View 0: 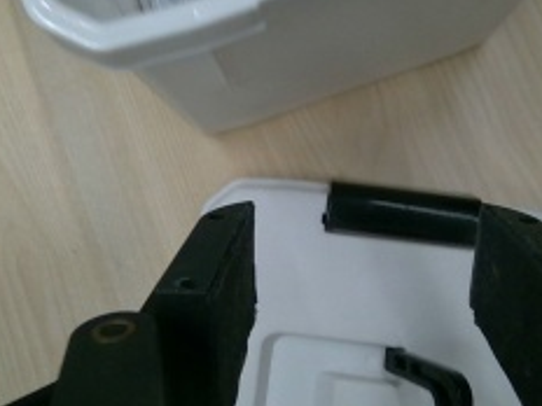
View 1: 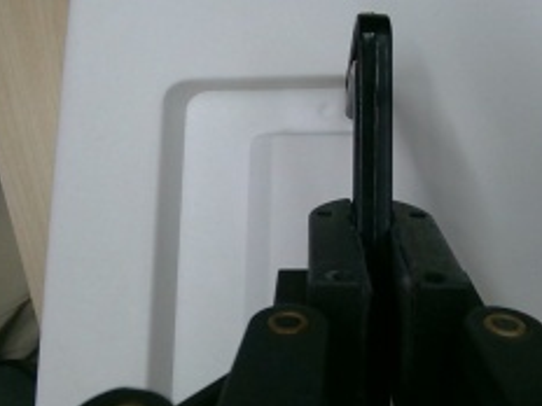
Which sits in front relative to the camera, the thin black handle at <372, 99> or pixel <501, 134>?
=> The thin black handle at <372, 99>.
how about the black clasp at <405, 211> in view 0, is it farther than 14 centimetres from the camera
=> Yes.
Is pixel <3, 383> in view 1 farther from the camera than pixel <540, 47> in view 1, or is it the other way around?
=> Pixel <3, 383> in view 1.
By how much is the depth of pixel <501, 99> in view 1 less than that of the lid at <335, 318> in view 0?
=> 8 centimetres.
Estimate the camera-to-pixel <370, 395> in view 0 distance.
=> 23 centimetres.
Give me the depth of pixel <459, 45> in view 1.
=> 16 centimetres.
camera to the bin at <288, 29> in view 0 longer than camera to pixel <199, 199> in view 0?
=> No.
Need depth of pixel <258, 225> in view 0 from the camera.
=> 23 centimetres.
